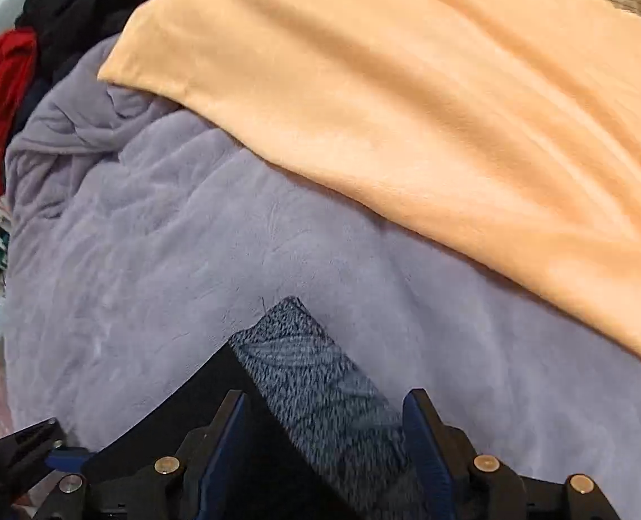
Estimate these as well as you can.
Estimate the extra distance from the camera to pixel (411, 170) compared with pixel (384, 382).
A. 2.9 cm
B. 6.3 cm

A

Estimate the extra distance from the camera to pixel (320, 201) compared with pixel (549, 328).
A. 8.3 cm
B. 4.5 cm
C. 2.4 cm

A

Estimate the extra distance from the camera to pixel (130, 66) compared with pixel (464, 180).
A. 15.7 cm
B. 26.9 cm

A

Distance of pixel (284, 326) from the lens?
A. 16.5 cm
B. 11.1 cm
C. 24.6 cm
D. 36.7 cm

A

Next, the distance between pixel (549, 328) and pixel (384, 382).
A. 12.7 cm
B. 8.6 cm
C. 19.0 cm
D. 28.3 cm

B

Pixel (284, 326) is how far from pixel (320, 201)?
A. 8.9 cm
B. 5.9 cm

A

